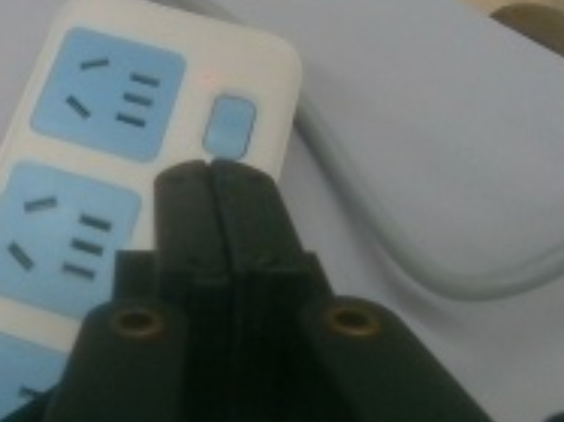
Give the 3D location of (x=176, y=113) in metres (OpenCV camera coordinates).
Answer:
(-0.028, -0.026, 0.172)

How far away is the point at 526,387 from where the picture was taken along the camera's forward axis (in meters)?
0.200

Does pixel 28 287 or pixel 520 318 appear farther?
pixel 520 318

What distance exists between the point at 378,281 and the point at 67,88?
10.4cm

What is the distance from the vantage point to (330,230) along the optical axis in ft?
0.662

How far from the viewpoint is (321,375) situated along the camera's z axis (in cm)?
7.1

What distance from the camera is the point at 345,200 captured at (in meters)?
0.206

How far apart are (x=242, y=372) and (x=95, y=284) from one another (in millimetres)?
77

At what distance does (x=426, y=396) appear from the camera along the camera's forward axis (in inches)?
2.62

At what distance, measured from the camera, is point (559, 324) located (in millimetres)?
209

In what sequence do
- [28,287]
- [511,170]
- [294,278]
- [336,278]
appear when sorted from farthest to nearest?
1. [511,170]
2. [336,278]
3. [28,287]
4. [294,278]

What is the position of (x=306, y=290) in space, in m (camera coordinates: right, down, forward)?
(0.003, 0.010, 0.086)

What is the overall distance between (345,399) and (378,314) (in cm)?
1.6

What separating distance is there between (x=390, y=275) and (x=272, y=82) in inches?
2.60

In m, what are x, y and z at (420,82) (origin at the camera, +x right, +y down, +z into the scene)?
(0.044, -0.043, 0.228)

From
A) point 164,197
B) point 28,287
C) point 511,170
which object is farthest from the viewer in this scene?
point 511,170

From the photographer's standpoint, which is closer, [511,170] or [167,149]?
[167,149]

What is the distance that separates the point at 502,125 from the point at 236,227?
158 millimetres

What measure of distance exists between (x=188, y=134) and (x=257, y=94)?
23 mm

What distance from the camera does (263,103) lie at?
179 millimetres

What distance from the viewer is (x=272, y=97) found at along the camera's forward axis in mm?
181

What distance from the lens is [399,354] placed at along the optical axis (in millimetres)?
72

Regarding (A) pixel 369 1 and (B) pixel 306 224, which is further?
(A) pixel 369 1
